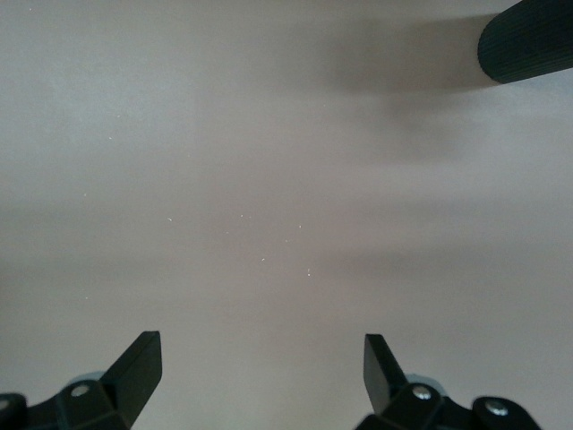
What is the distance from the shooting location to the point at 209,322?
573 mm

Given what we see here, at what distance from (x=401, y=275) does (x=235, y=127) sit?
0.349 metres

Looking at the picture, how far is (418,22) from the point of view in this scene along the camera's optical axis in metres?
0.477

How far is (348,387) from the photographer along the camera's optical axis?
1.990 feet

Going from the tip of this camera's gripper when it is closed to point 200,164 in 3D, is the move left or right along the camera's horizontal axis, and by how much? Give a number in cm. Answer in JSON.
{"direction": "left", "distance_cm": 12.1}

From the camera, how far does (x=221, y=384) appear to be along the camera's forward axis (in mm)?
601

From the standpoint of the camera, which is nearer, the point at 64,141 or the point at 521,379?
the point at 64,141

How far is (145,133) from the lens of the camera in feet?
1.650

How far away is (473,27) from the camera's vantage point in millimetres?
480

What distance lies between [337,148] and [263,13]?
0.689 ft

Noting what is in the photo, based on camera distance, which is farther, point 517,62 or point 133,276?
point 133,276

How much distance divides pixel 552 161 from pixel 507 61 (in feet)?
0.633

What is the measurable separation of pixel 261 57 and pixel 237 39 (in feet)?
0.133

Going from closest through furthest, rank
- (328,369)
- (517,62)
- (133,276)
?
(517,62) < (133,276) < (328,369)

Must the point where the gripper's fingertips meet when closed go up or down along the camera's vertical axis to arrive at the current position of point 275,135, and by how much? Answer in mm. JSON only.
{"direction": "up", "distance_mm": 178}

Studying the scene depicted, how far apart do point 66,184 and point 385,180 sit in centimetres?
48.1

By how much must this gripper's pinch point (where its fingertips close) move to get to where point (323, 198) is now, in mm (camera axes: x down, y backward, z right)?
(-87, -366, 64)

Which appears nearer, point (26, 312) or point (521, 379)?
point (26, 312)

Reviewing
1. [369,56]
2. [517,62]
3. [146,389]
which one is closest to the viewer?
[146,389]

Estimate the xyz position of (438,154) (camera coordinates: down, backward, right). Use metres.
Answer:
(-0.093, -0.518, 0.224)

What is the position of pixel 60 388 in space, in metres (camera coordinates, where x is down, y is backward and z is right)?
(0.299, -0.596, -0.397)

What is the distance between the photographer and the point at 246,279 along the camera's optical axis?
557 millimetres

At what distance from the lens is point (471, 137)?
51.3cm

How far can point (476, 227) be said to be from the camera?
545 millimetres

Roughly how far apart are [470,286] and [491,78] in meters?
0.322

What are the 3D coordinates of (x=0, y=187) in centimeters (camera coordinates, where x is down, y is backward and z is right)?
(-4.3, -51.7, -43.4)

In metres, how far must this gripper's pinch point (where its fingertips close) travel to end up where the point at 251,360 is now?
0.469
